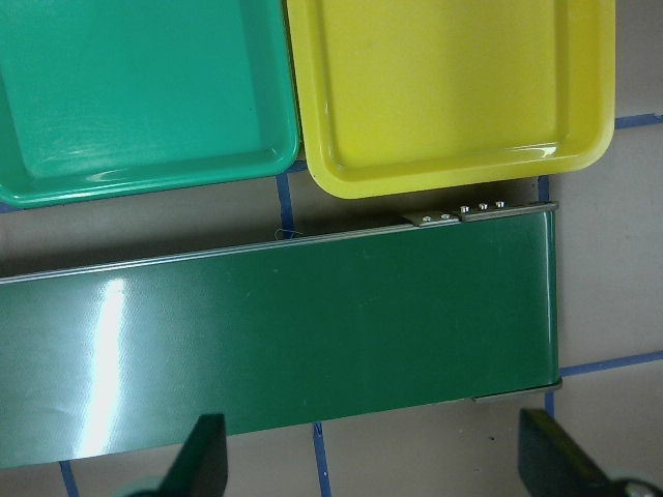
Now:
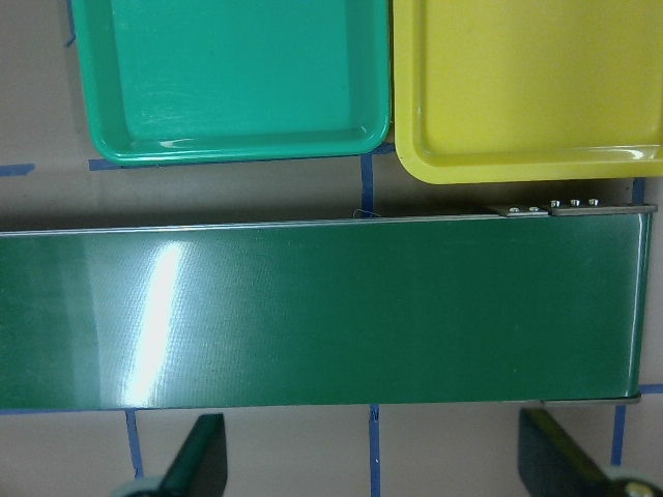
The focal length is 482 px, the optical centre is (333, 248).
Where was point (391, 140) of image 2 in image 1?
[303, 158]
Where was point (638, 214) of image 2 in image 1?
[542, 213]
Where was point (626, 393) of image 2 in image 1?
[549, 381]
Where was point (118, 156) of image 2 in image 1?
[17, 199]
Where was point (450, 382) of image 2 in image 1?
[384, 392]
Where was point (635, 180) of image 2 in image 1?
[539, 179]
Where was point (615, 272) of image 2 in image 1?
[527, 269]
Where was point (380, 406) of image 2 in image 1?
[324, 421]
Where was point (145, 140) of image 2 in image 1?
[46, 178]
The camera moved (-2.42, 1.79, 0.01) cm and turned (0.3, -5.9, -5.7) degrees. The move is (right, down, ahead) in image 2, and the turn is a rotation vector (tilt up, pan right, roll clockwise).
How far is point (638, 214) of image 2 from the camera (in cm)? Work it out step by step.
Match in image 1: (542, 213)
Lens distortion: small
With the camera's turn undone = (542, 213) rotated by (-0.3, 5.9, 5.7) degrees = (606, 238)
Disparity in x = 606 - 638 = -32 px
Pixels from centre = 606 - 333 = 273 px
Depth = (focal length * move right - pixels from centre * move ahead) / disparity = (482 * (-2.42) - 273 * 0.01) / (-32) = (-1166.44 - 2.73) / (-32) = -1169.17 / (-32) = 36.5 cm
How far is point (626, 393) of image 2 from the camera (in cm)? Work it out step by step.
Match in image 1: (549, 381)
Lens distortion: small
With the camera's turn undone = (549, 381) rotated by (-0.3, 5.9, 5.7) degrees = (596, 415)
Disparity in x = 596 - 626 = -30 px
Pixels from centre = 596 - 333 = 263 px
Depth = (focal length * move right - pixels from centre * move ahead) / disparity = (482 * (-2.42) - 263 * 0.01) / (-30) = (-1166.44 - 2.63) / (-30) = -1169.07 / (-30) = 39.0 cm
